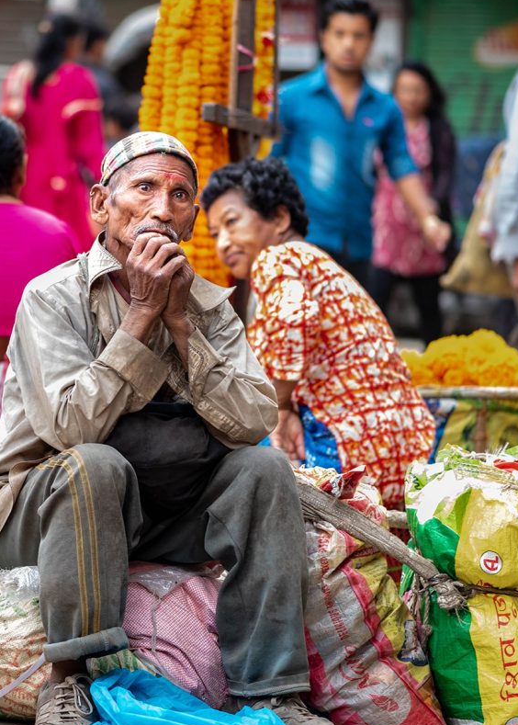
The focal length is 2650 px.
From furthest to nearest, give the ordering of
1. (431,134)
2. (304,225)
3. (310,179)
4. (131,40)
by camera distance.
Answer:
(131,40)
(431,134)
(310,179)
(304,225)

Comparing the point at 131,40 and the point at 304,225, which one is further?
the point at 131,40

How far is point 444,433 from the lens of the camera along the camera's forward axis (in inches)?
381

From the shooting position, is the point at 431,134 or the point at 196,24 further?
the point at 431,134

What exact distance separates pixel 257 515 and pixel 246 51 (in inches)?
158

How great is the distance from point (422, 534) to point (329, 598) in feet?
1.36

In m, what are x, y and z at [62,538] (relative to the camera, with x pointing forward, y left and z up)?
(5.96, 0.44, -0.40)

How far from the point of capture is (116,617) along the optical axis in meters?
6.04

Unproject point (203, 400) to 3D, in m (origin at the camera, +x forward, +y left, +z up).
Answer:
(6.35, 0.13, -0.09)

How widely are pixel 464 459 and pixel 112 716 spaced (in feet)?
5.41

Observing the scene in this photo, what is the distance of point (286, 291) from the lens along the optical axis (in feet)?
25.9

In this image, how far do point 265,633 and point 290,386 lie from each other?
1.89 meters

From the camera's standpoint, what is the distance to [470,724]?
6.68m

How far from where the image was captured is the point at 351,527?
269 inches

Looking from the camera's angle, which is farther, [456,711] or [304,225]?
[304,225]

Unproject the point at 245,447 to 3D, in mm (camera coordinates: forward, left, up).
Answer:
(6450, 32, -206)

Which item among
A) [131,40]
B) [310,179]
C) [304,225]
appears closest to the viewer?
[304,225]

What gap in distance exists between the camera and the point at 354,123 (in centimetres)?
1273

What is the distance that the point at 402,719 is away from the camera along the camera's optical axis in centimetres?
651

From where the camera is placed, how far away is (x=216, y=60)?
32.3ft

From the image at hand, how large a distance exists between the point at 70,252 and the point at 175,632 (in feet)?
9.74

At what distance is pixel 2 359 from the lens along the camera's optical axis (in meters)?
9.02

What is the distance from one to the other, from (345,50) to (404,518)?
18.2 ft
